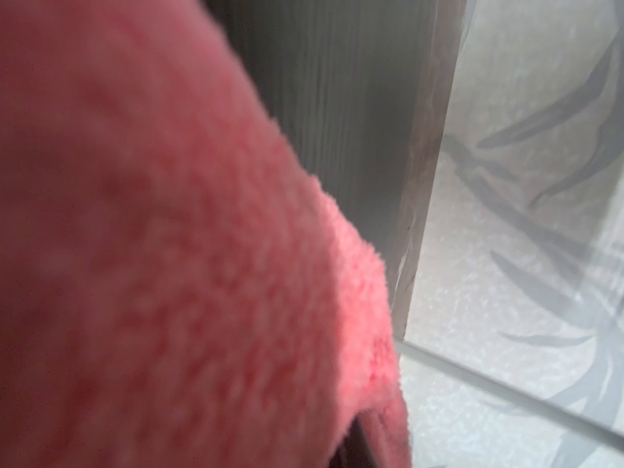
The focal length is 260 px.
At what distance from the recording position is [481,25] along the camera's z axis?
0.994ft

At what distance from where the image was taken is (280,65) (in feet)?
0.24

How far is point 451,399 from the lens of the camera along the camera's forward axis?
44.3cm

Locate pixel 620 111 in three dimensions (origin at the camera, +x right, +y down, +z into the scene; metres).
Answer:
(0.318, -0.117, 0.262)

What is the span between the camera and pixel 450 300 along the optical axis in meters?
0.40

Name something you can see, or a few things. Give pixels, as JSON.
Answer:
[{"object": "pink cloth", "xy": [155, 243]}]

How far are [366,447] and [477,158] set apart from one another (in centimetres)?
36.8

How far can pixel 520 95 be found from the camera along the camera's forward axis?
0.984 feet

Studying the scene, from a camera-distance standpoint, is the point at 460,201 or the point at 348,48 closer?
the point at 348,48

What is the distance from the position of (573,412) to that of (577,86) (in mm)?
391

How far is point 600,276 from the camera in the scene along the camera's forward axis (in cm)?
30.2

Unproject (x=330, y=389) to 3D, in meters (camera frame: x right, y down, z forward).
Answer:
(0.006, 0.043, 0.077)

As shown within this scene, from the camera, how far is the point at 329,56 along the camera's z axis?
0.09 m

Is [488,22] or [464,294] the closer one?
[488,22]

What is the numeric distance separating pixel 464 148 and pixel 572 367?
309 mm

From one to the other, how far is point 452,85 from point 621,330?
0.34 metres

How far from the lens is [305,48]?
8.0 centimetres

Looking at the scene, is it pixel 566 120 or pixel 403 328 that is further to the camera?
pixel 403 328
